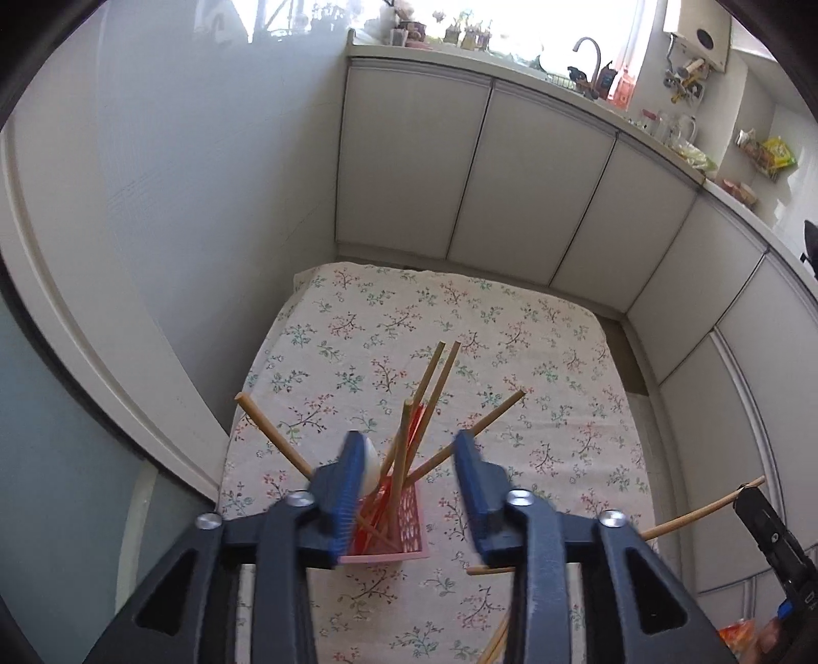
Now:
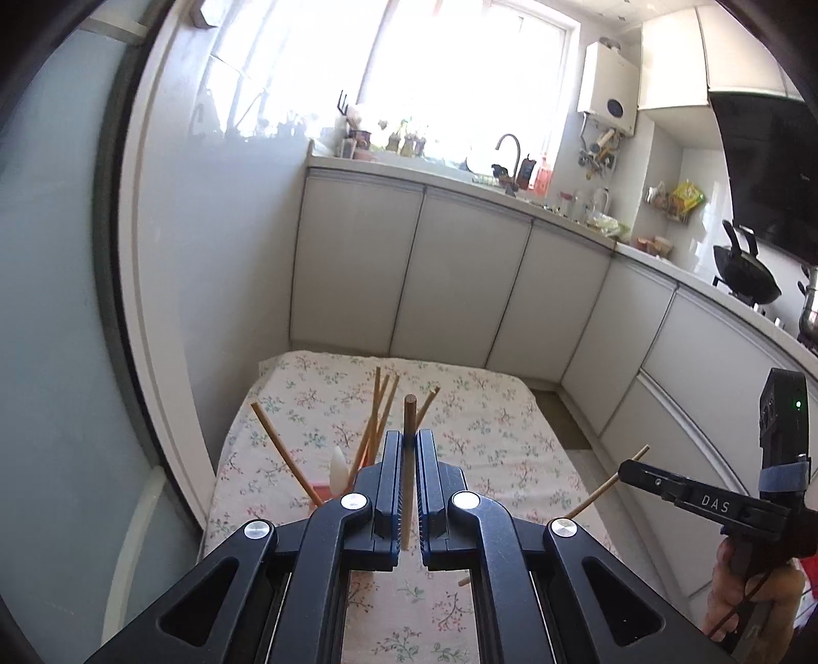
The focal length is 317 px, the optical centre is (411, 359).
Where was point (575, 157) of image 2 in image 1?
[660, 76]
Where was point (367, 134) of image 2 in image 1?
[421, 26]
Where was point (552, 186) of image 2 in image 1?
[634, 101]
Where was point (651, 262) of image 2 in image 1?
[742, 212]
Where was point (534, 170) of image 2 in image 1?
[614, 80]
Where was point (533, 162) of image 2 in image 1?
[614, 72]
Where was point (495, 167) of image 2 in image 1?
[571, 70]
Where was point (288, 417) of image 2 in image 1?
[319, 350]
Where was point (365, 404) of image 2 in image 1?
[414, 333]
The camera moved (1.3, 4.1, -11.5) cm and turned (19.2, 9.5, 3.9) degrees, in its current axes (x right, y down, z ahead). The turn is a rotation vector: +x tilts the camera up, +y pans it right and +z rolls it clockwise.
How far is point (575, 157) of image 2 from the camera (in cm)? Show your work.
Same point in image 1: (660, 76)
Lens distortion: too large to triangulate
Depth ≈ 129.8 cm
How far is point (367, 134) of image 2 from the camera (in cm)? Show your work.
Same point in image 1: (421, 26)
Lens distortion: too large to triangulate
Depth ≈ 126.0 cm
